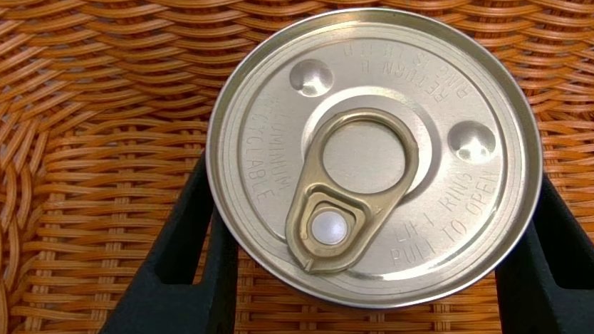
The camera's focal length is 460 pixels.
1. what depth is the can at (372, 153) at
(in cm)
About 9.3 cm.
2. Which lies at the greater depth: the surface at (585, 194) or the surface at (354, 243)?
The surface at (585, 194).
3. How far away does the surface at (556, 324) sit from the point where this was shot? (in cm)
About 7.5 cm.
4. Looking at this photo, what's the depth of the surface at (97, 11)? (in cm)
About 15.6 cm.
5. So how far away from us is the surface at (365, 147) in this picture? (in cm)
About 9.3 cm.
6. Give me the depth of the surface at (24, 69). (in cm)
About 17.0 cm.
